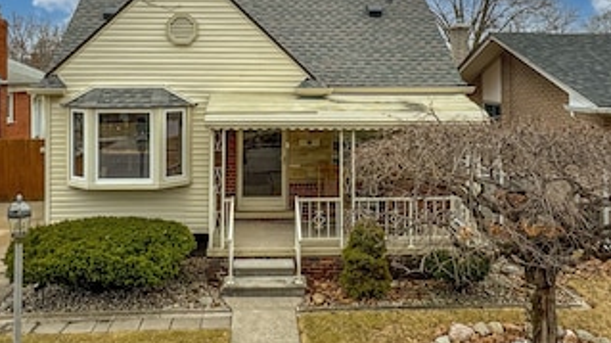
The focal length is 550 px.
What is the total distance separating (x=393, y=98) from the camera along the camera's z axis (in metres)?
13.6

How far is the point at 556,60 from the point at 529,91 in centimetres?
166

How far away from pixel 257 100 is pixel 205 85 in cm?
135

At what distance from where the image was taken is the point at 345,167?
13.2 meters

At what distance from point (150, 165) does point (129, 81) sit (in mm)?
2087

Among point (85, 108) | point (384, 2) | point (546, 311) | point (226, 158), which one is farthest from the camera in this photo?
point (384, 2)

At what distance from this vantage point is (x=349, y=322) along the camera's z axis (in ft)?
29.8

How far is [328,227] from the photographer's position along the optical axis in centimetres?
1183

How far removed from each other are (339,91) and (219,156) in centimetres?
338

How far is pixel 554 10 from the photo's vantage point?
4035 centimetres

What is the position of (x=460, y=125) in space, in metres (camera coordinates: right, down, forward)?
(2.28, -0.70, 8.30)

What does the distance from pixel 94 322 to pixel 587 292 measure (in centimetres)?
893

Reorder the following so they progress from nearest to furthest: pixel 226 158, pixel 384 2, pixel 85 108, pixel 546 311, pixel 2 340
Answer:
1. pixel 546 311
2. pixel 2 340
3. pixel 85 108
4. pixel 226 158
5. pixel 384 2

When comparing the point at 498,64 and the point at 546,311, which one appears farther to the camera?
the point at 498,64

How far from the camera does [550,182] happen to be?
6.28 metres

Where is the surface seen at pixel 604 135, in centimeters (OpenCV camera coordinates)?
(408, -52, 782)

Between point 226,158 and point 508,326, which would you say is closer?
point 508,326

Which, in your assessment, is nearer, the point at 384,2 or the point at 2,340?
the point at 2,340

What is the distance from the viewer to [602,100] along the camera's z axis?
41.4 ft

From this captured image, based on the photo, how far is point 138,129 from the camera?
39.0 feet

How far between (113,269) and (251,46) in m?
6.12

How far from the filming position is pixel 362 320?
917cm

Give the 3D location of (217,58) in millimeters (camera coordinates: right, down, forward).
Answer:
(-2086, -2658, 12621)
